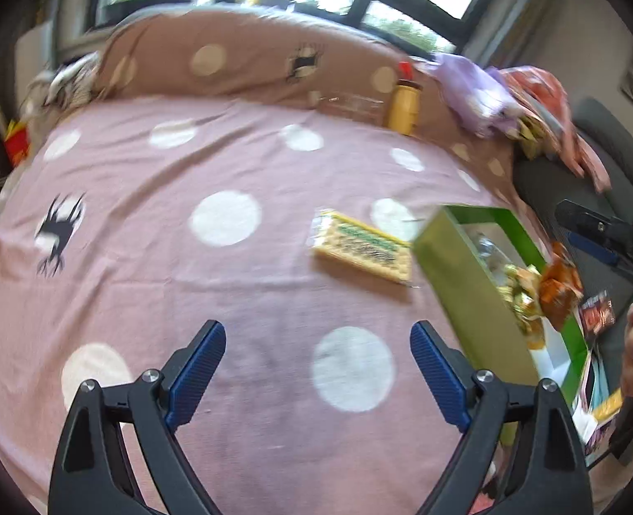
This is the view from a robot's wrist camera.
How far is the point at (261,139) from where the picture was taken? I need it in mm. approximately 321 millimeters
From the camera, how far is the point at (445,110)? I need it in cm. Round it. approximately 52 centimeters
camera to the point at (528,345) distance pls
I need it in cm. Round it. approximately 15 centimeters
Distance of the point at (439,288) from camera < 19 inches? yes
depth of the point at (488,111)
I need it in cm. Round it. approximately 47 centimeters
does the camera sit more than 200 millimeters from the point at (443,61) yes
